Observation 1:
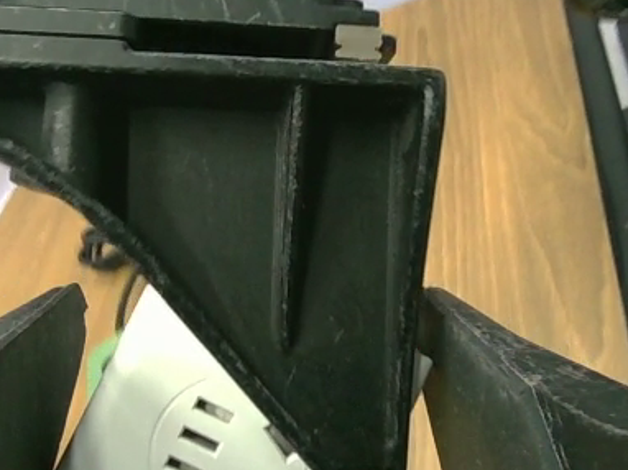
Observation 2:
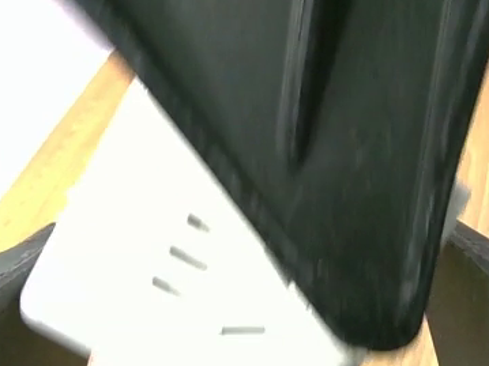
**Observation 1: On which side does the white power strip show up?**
Left.

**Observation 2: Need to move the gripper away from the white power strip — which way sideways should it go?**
Right.

